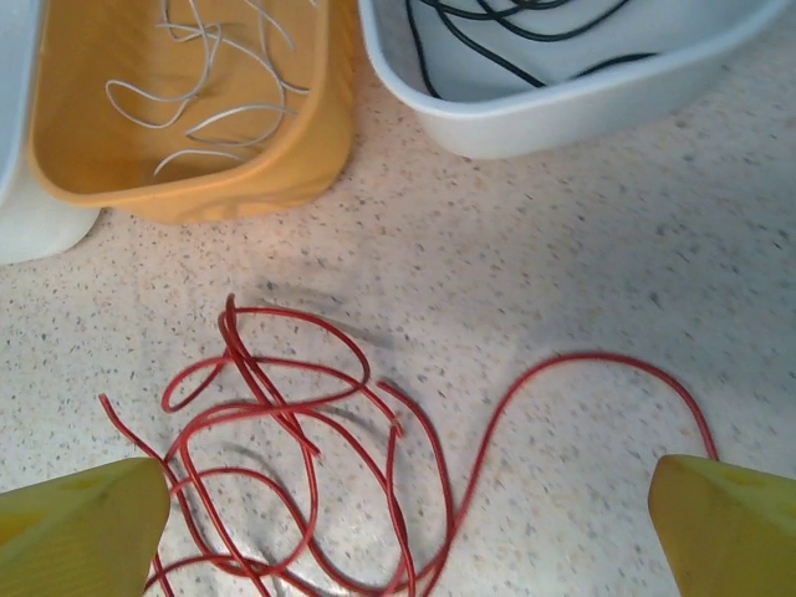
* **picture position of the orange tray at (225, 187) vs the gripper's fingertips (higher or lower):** higher
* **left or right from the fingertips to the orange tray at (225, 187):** left
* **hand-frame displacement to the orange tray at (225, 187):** 0.077 m to the left; 0.025 m up; 0.141 m forward
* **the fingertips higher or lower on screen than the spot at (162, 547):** higher
